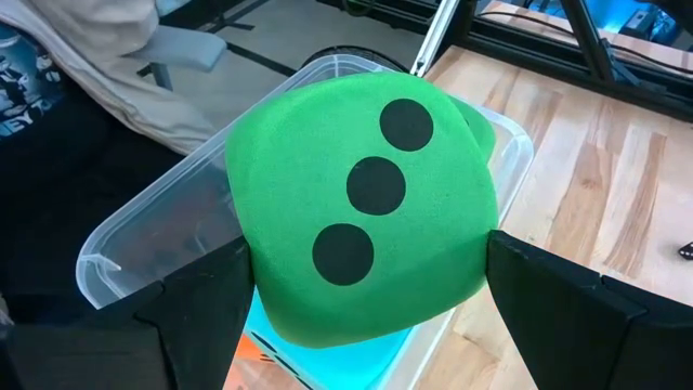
depth from camera for the bright green die
A rough figure will do.

10 centimeters

To point my fingers straight at the bright green die, up or down in my image?

Up

